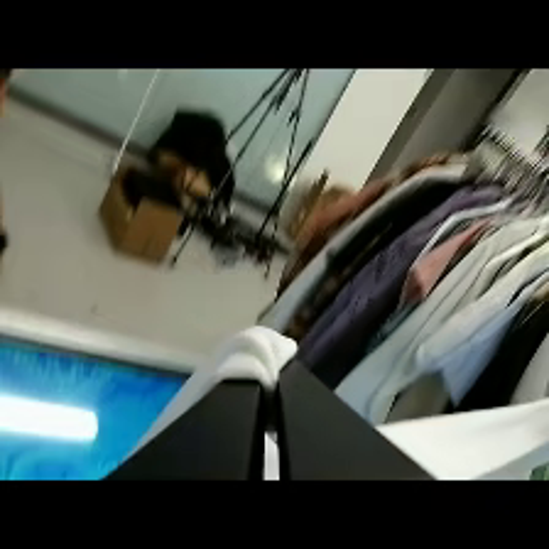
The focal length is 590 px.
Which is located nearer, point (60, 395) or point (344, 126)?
point (60, 395)

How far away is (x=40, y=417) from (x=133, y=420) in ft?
0.56

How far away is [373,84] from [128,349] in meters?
2.02

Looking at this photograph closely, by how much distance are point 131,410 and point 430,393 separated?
1.756 feet

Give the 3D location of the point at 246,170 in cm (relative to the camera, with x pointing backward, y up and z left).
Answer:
(-274.9, 53.1, 4.5)

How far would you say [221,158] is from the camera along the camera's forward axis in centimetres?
261.7

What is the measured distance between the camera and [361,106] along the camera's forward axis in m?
2.77

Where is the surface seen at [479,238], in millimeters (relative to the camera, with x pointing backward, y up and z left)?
(-1017, 78, -386)

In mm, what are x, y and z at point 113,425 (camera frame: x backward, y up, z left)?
(-1030, -247, 248)

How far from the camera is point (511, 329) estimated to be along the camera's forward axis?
37.84 inches

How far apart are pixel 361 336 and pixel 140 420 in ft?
1.42

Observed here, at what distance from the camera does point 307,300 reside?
3.819 feet

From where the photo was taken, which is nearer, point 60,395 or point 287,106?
point 60,395

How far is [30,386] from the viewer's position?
1.00 m

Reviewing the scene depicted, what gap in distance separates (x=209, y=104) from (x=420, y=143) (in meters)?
1.02

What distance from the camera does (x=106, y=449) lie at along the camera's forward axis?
0.97 meters

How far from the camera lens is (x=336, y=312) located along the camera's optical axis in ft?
3.62

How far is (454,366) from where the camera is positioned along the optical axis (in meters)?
0.99

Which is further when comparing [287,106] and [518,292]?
[287,106]

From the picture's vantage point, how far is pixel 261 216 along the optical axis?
287.7 centimetres

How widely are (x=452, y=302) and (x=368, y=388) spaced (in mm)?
210
